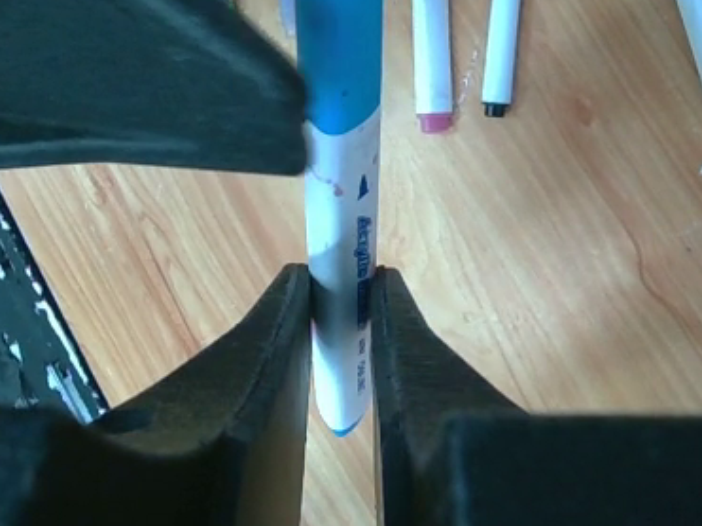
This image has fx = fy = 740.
- Is pixel column 277, row 125 more than 20cm from where the picture was taken? Yes or no?
- No.
- Please tell me the depth of pixel column 252, row 192 as seen from the camera.
- 30.7cm, roughly.
- distance camera pixel column 324, row 371
- It's 15.6cm away.
